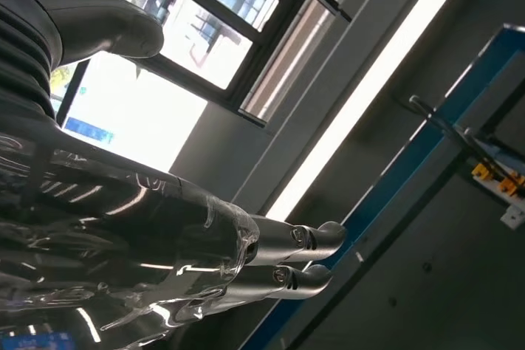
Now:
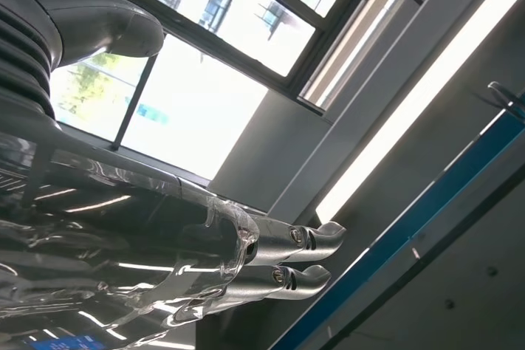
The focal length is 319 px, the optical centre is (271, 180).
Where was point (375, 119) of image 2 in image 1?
[315, 129]
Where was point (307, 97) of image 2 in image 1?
[248, 110]
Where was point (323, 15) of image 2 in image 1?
[260, 30]
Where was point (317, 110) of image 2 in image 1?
[259, 122]
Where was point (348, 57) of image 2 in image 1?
[287, 70]
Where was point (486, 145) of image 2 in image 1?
[415, 150]
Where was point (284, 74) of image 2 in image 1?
[224, 87]
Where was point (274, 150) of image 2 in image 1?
[218, 163]
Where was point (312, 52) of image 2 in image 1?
[251, 65]
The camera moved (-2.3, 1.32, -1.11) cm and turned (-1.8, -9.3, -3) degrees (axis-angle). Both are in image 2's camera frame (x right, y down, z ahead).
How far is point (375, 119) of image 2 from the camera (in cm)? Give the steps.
Match in image 1: (315, 129)
Lens distortion: small
Corrected for the turn = (315, 129) rotated by (1.8, 9.3, 3) degrees = (373, 120)
Disparity in x = 373 - 375 = -2 px, too small to triangulate
Depth by eye ~ 273.1 cm
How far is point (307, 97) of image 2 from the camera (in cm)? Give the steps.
Match in image 1: (248, 110)
Lens distortion: small
Corrected for the turn = (248, 110) rotated by (1.8, 9.3, 3) degrees = (304, 99)
Disparity in x = 304 - 307 = -3 px, too small to triangulate
Depth by eye ~ 275.1 cm
